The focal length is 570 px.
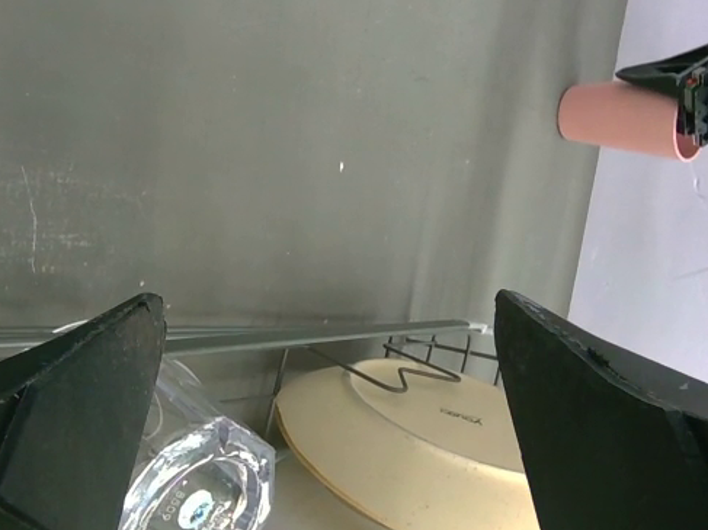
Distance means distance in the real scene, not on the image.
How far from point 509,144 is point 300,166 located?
288 mm

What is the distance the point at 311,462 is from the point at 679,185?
66.4cm

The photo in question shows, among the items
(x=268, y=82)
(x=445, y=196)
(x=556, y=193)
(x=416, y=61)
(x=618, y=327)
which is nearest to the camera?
(x=268, y=82)

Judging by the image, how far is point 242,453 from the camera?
0.198 metres

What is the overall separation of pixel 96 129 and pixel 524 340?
20.6cm

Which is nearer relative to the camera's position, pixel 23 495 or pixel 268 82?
pixel 23 495

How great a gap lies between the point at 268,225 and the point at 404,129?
0.145 metres

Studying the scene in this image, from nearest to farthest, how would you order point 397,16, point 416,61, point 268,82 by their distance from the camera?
point 268,82, point 397,16, point 416,61

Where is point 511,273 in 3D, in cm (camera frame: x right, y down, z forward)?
(16.8, 0.9, 62.3)

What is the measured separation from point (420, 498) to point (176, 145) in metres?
0.199

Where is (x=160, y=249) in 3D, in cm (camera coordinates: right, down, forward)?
(-9.8, -0.8, 28.2)

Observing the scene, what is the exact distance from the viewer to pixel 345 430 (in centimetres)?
28.0

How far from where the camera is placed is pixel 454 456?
0.263 meters

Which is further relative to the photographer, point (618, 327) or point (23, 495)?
point (618, 327)

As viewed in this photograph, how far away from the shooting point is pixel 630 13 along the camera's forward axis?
0.767m

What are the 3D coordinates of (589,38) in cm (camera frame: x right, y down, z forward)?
(27.7, -26.7, 66.6)

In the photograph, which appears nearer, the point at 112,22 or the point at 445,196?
the point at 112,22

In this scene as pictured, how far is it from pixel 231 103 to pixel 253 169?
0.039m

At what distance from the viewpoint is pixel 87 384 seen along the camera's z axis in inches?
4.04

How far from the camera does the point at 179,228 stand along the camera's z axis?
28.9cm

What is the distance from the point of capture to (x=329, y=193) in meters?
0.371

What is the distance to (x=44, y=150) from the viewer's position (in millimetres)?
228

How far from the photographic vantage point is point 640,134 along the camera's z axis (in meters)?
0.580
